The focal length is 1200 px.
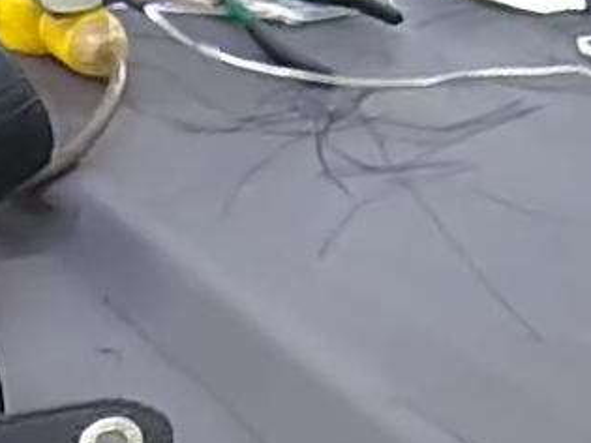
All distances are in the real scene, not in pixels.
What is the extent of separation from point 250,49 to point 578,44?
18.2 cm

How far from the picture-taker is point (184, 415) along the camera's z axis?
423mm

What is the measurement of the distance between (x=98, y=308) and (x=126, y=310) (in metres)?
0.011

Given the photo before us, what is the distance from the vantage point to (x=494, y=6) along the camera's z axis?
69.4 cm

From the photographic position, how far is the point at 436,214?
0.526 meters

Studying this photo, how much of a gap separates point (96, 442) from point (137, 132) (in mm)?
237

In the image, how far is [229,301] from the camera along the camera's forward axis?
1.544 feet

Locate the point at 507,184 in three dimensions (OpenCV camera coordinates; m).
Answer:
(0.096, -0.017, 0.549)

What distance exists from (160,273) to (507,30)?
0.929 ft

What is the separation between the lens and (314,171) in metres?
0.548

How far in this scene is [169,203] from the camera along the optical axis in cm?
52.0

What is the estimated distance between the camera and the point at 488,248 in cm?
51.2

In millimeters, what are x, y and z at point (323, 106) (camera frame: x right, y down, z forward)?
(14, -57, 589)

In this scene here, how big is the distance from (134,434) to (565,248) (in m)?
0.237

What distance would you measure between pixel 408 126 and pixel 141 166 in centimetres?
13.4

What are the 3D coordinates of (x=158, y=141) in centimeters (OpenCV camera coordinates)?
(-6.3, -3.7, 55.1)

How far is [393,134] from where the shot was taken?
0.576 meters

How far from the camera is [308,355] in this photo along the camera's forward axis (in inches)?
17.71
